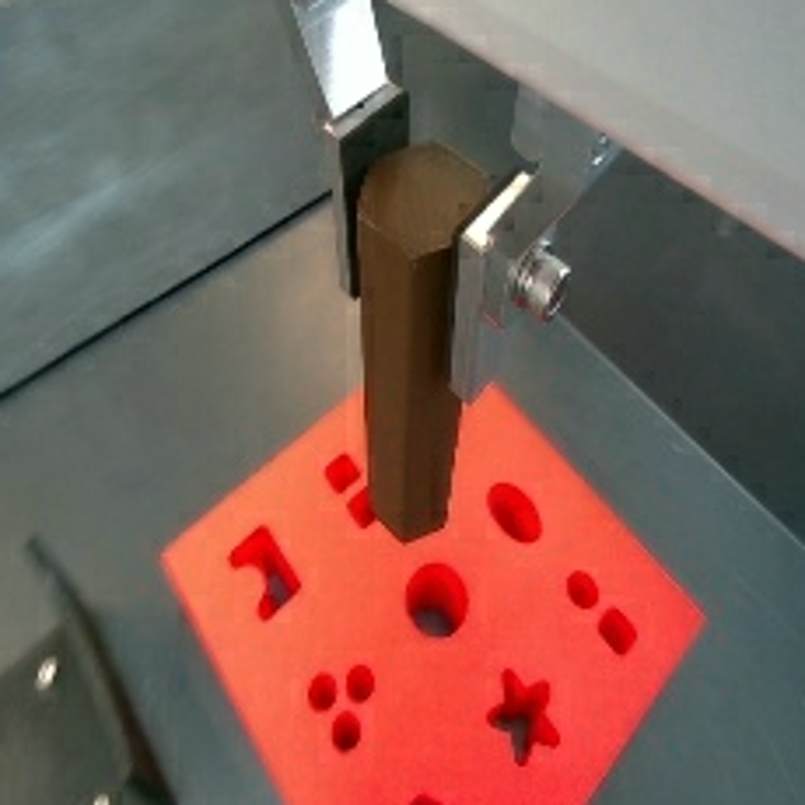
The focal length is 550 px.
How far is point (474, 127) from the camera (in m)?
0.500
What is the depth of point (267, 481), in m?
0.346
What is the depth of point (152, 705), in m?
0.328
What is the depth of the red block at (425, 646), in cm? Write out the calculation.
True size: about 22.6 cm
Opposite edges: (273, 776), (599, 500)
Apparent size = sqrt((599 - 273)^2 + (776 - 500)^2) = 427 px
Depth = focal length * true size / apparent size = 550 * 22.6 / 427 = 29.1 cm
